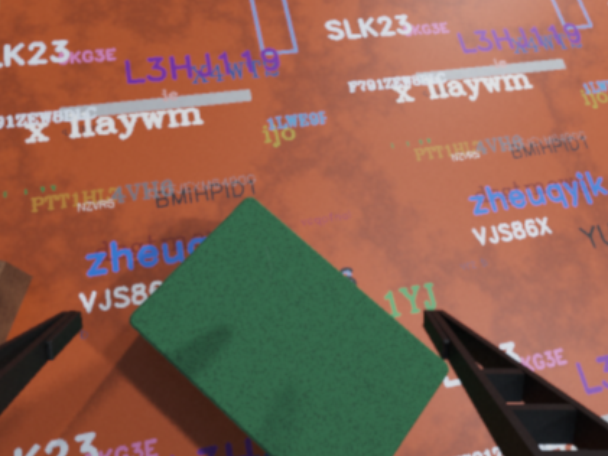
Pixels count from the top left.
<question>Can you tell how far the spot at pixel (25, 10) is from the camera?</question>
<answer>Around 24.8 cm.</answer>
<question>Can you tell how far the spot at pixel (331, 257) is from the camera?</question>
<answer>Around 23.7 cm.</answer>
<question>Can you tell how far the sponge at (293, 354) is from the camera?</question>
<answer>Around 18.1 cm.</answer>
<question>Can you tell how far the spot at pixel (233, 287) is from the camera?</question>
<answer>Around 18.5 cm.</answer>
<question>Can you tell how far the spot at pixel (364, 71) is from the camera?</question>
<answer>Around 27.1 cm.</answer>
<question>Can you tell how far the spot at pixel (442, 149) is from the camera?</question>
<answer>Around 26.5 cm.</answer>
